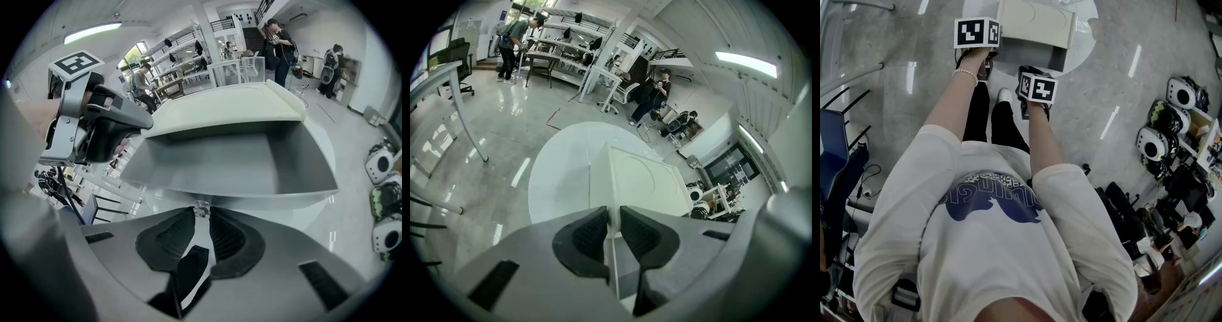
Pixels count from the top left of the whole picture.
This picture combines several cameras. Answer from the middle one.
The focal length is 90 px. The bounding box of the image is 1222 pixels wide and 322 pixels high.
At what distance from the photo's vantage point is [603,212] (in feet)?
0.322

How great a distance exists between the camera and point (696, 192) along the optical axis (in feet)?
4.216

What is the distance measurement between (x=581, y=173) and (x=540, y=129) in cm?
114.1

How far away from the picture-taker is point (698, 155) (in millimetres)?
3124

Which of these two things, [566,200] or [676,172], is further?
[676,172]

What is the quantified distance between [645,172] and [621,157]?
0.177 ft

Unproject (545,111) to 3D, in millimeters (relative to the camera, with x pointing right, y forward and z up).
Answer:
(-965, 1128, 716)

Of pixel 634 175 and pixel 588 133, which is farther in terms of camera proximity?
pixel 588 133

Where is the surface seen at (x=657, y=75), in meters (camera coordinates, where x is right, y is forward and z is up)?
(2.347, 3.651, 4.351)

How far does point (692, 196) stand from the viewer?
1302mm

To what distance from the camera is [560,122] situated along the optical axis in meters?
1.157

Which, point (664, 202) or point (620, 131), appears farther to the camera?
point (620, 131)

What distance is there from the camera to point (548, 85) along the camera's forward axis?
1.529 m

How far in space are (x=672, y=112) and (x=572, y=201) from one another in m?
4.523

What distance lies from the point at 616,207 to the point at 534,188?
13.7 cm

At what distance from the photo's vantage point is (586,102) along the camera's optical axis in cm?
182.1

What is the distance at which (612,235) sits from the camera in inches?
3.95

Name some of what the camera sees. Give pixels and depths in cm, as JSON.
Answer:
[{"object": "box", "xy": [630, 179], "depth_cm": 14.4}]
